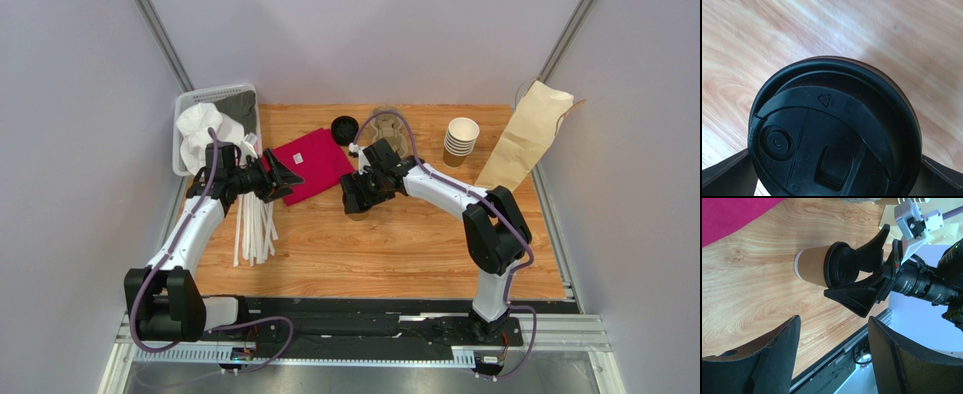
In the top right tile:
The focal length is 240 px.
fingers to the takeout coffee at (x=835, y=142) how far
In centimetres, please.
5 cm.
